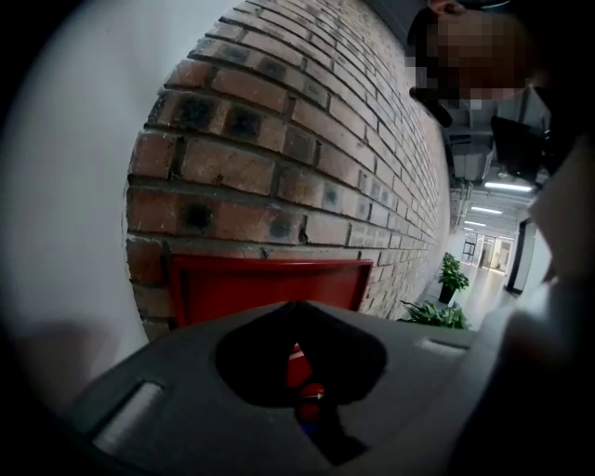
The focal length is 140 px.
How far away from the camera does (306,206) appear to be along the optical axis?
21.9cm

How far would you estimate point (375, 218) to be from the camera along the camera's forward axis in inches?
13.40

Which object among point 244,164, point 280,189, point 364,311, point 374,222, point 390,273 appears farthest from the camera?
point 390,273

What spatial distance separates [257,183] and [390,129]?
1.506ft

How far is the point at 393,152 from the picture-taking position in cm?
35.4

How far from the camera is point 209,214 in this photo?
14.9 cm

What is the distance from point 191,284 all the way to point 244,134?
0.200 meters

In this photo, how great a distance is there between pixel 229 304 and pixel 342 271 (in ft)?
0.701

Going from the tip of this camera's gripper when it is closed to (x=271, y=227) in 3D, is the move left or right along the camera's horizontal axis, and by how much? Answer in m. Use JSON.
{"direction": "left", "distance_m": 0.045}

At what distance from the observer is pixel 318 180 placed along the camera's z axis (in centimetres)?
22.1

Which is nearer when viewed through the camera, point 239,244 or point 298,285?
point 239,244

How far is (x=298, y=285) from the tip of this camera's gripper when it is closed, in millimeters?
119

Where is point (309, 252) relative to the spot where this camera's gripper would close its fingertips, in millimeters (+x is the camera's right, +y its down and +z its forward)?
(12, -23, 131)

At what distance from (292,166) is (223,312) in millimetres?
231

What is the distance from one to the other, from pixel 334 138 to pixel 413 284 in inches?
48.79

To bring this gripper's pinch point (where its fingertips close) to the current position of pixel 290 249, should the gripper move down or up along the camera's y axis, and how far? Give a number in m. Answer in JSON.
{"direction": "up", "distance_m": 0.030}

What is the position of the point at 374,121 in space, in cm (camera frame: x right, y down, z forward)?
(20.2, -29.9, 27.9)

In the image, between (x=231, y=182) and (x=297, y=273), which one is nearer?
(x=231, y=182)

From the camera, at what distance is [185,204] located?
132 mm

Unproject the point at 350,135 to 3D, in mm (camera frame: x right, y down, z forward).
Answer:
(111, -206, 243)

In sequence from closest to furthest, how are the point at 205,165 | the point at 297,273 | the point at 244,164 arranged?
1. the point at 205,165
2. the point at 244,164
3. the point at 297,273

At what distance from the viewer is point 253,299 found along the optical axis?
187 millimetres

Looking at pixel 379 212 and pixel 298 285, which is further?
pixel 379 212

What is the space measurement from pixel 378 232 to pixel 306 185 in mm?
278

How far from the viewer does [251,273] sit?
18.1 centimetres

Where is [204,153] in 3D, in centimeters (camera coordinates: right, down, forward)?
(-10.6, -9.3, 13.1)

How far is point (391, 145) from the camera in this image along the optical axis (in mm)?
342
